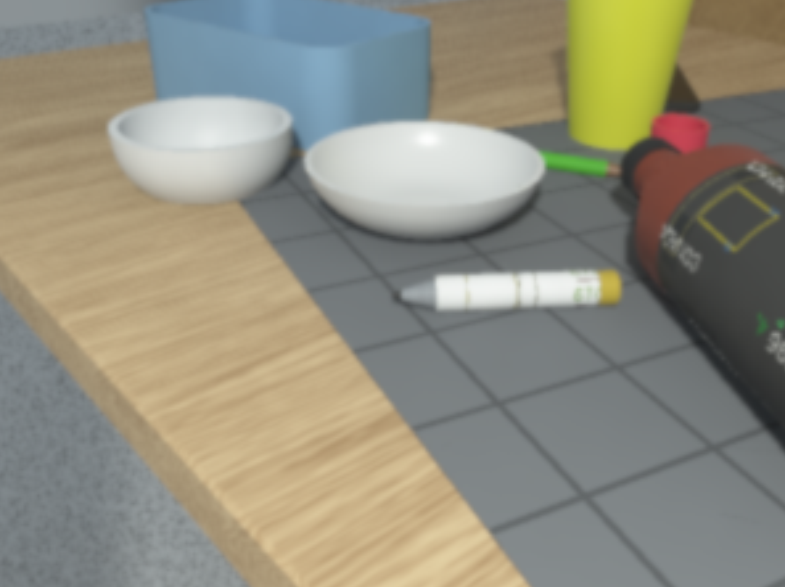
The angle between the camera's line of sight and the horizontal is 29 deg.
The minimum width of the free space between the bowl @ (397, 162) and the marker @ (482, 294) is 1.3 inches.
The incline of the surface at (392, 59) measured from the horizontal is 90 deg.
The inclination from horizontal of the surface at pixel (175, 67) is 90 deg.
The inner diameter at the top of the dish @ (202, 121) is 3.3 inches.
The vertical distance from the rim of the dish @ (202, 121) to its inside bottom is 1.2 inches.
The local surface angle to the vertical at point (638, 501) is 90 deg.
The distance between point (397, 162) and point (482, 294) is 5.8 inches.
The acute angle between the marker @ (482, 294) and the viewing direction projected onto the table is 87 deg.
